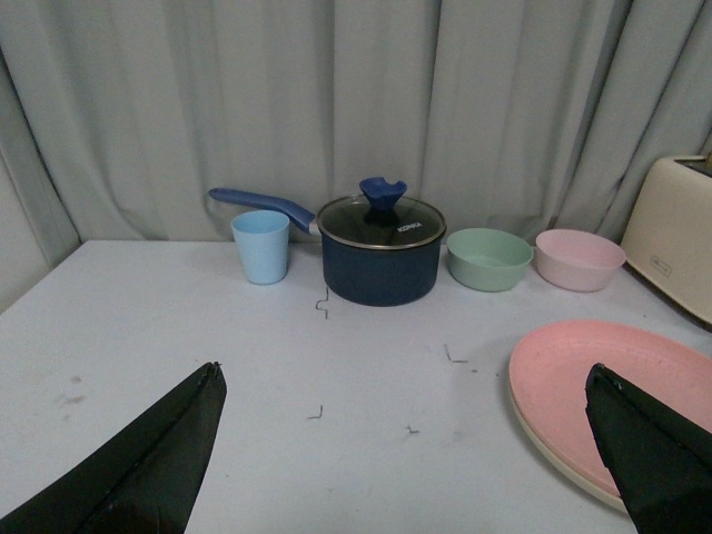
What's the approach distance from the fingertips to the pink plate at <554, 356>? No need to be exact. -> 29 cm
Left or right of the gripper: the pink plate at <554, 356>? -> Right
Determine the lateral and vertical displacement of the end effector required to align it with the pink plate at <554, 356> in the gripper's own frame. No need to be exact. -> Right: 20 cm / down: 24 cm
